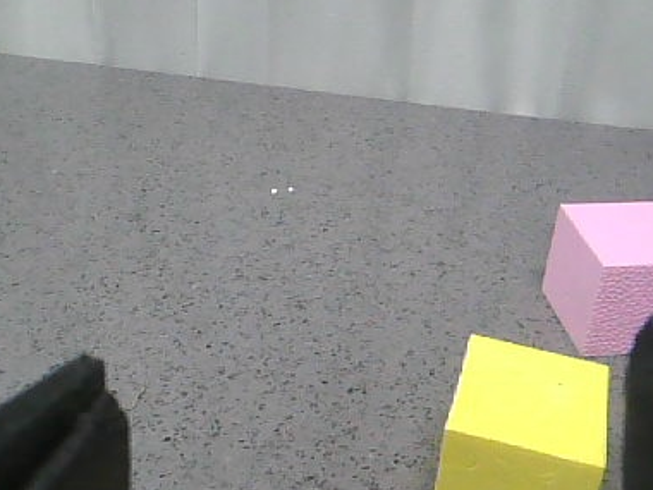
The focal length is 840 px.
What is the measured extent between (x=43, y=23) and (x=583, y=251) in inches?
20.76

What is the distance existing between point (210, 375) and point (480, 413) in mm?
156

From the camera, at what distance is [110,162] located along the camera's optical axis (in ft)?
1.995

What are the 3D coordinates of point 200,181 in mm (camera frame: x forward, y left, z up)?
(591, 87, 44)

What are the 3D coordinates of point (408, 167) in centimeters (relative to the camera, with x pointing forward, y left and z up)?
(62.3, -6.1, 5.8)

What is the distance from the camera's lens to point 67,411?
0.306ft

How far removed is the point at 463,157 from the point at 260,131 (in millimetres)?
159

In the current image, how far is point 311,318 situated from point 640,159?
33.7 centimetres

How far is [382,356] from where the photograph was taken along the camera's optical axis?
0.441m

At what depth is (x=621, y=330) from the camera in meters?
0.440

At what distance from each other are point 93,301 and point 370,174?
22.7cm

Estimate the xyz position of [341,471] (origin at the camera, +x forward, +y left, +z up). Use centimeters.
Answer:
(37.5, -0.7, -10.0)

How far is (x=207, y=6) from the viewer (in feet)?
2.348

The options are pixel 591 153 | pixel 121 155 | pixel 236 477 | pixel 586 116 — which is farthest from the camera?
pixel 586 116

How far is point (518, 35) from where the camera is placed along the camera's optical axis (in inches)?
27.00

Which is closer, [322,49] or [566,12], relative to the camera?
[566,12]

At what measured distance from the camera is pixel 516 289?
0.496 m

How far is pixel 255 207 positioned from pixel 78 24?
0.964 feet

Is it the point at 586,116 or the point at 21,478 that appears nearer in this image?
the point at 21,478

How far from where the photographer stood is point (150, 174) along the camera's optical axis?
594mm

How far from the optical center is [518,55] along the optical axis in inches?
27.35

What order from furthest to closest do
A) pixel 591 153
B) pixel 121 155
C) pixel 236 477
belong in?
1. pixel 591 153
2. pixel 121 155
3. pixel 236 477
